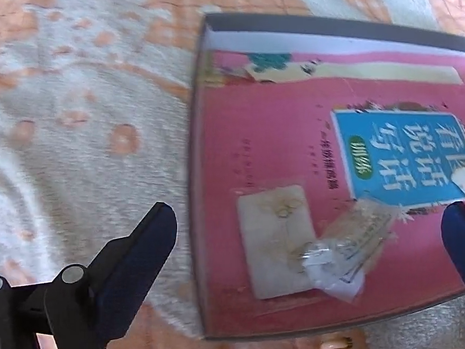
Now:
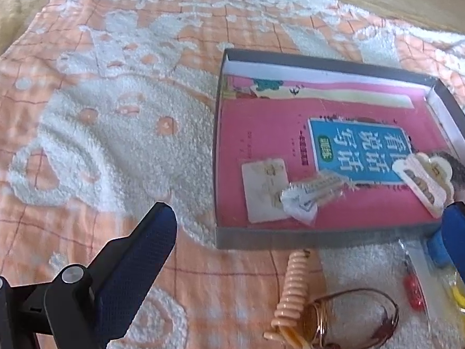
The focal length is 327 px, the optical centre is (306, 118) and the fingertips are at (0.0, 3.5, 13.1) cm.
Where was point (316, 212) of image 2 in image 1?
[361, 282]
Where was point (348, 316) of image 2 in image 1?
out of view
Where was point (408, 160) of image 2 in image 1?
out of view
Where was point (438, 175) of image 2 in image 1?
out of view
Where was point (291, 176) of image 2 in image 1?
[315, 214]
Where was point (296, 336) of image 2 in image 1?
out of view
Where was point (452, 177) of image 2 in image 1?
out of view
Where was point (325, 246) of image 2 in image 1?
[371, 321]
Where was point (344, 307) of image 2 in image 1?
out of view
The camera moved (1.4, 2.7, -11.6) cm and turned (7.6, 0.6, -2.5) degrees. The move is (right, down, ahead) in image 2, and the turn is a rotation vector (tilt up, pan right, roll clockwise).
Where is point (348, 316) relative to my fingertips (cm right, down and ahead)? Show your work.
Same point in image 1: out of view, so can't triangulate
Depth ≈ 21.4 cm
Right of the camera ≈ 3.2 cm
Down from the camera ≈ 15.1 cm
Offset = (right, down, depth) - fingertips = (3.2, 15.1, 21.4) - (0.0, 3.5, 13.1) = (3.2, 11.6, 8.3) cm
If I closed now, would that point be between the fingertips? no
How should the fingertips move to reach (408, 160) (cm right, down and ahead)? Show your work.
Same point in image 1: out of view, so can't triangulate
Depth ≈ 32.2 cm
Right of the camera ≈ 10.4 cm
Down from the camera ≈ 4.3 cm
Offset = (right, down, depth) - fingertips = (10.4, 4.3, 32.2) - (0.0, 3.5, 13.1) = (10.4, 0.8, 19.1) cm
If I closed now, would that point be between the fingertips? no
